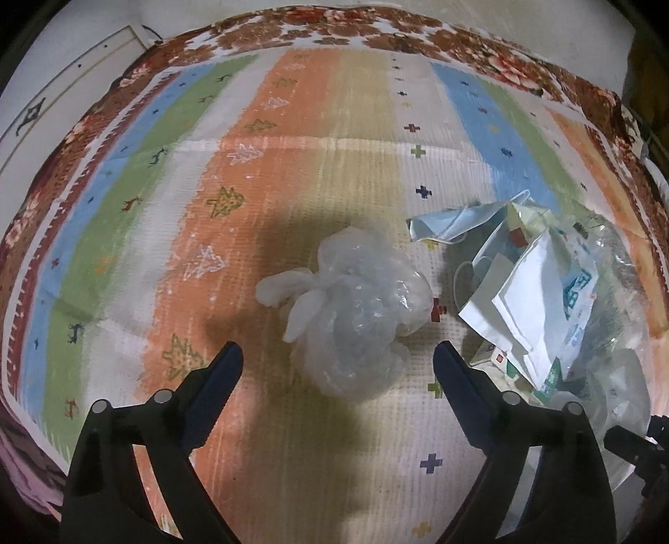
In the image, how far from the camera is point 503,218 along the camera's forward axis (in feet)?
0.51

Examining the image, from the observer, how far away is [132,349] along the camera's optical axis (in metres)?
0.16

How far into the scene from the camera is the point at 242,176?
236mm

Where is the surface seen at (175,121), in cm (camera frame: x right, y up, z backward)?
(-26.4, 25.1, -29.7)

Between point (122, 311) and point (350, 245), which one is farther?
point (122, 311)

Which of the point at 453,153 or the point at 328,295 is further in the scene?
the point at 453,153

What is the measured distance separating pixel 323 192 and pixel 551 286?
0.20 meters

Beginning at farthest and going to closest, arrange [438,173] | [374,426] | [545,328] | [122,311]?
1. [438,173]
2. [122,311]
3. [374,426]
4. [545,328]

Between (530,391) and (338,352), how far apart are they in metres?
0.15

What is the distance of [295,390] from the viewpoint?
0.519 feet

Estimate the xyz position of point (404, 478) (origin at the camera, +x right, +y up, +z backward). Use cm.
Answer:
(4.4, -13.6, -13.1)

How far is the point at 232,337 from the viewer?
172mm

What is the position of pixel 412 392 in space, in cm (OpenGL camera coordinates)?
(5.1, -7.8, -15.7)

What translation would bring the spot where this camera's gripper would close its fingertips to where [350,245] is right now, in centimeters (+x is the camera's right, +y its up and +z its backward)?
(0.7, 5.2, -0.7)

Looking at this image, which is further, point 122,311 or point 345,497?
point 122,311

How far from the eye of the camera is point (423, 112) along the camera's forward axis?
29.3cm

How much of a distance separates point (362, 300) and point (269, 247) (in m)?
0.11

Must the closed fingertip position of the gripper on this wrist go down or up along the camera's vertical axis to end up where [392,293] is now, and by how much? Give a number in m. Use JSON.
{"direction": "up", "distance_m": 0.026}

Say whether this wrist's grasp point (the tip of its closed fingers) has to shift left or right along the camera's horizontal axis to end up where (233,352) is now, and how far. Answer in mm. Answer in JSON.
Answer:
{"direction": "left", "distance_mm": 43}

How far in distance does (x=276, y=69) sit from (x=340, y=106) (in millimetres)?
212

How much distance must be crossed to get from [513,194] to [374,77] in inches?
11.93

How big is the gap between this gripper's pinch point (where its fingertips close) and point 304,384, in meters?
0.05

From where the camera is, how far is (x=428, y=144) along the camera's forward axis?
0.854 feet

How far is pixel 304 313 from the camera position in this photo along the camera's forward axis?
12.4 centimetres

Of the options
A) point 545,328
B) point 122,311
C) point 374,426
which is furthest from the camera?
point 122,311

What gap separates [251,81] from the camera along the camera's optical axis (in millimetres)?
338

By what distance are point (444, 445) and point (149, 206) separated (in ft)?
1.17
